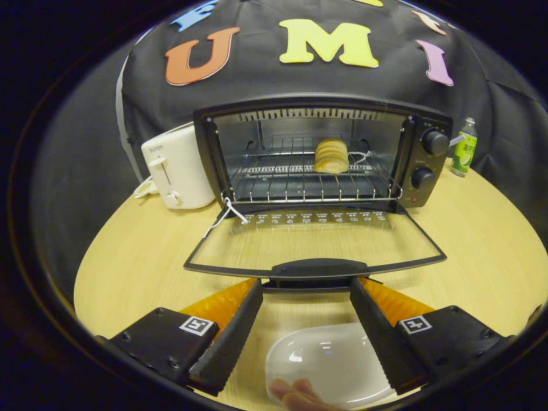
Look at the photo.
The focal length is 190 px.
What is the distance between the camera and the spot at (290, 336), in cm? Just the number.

13.3

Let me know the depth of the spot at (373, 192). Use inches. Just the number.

9.5

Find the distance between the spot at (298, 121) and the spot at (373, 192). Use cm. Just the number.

25.6

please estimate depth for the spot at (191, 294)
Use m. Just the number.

0.186

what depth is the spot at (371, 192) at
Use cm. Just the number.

24.1

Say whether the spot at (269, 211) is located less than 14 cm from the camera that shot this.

no

